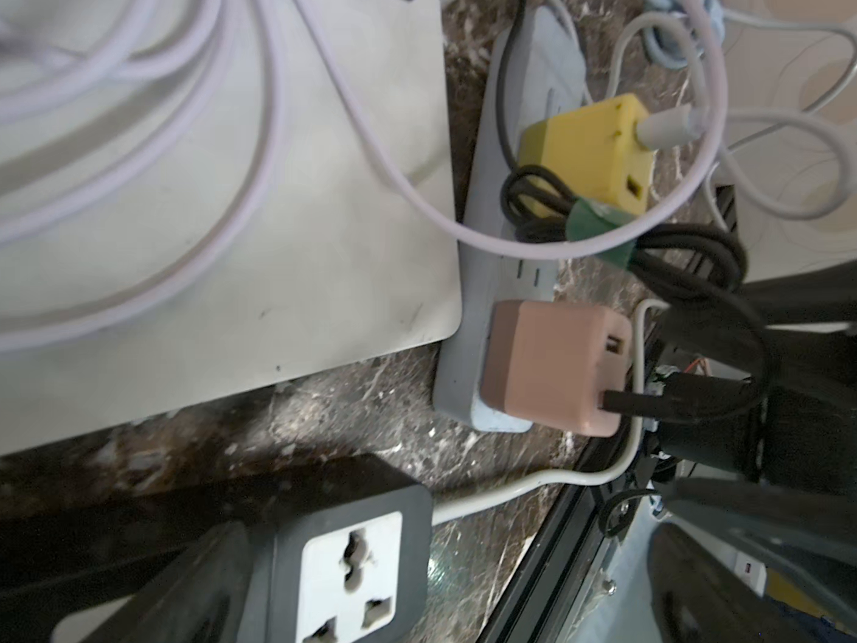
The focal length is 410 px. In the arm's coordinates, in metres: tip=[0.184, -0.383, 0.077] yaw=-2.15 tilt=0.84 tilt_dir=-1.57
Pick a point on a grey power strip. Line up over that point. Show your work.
Grey power strip: at (481, 303)
Where the gripper would land: (346, 482)
Gap right in the image: about 0.068 m
Gap up in the image: about 0.051 m
Image right, in the arm's axes = (cos(yaw), sin(yaw)) = (cos(-2.15), sin(-2.15)) = (-0.547, -0.837)
Image up, in the arm's axes = (-sin(yaw), cos(yaw)) = (0.837, -0.547)
Move = gap right * image right + gap up * image up = 0.068 * (-0.547, -0.837) + 0.051 * (0.837, -0.547) = (0.005, -0.085) m
Target = tip + move = (0.184, -0.383) + (0.005, -0.085) = (0.189, -0.468) m
Length of the move = sqrt(0.005^2 + (-0.085)^2) = 0.085 m
Already lined up (within 0.02 m)? 0.085 >= 0.02, so no
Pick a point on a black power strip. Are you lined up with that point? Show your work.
Black power strip: at (351, 570)
Where the gripper would land: (346, 482)
Gap right in the image: about -0.001 m
Gap up in the image: about -0.024 m
Image right, in the arm's axes = (cos(yaw), sin(yaw)) = (cos(-2.15), sin(-2.15)) = (-0.547, -0.837)
Image up, in the arm's axes = (-sin(yaw), cos(yaw)) = (0.837, -0.547)
Move = gap right * image right + gap up * image up = -0.001 * (-0.547, -0.837) + (-0.024) * (0.837, -0.547) = (-0.020, 0.014) m
Target = tip + move = (0.184, -0.383) + (-0.020, 0.014) = (0.164, -0.369) m
Length of the move = sqrt((-0.020)^2 + 0.014^2) = 0.024 m
Lined up (within 0.02 m)? 0.024 >= 0.02, so no
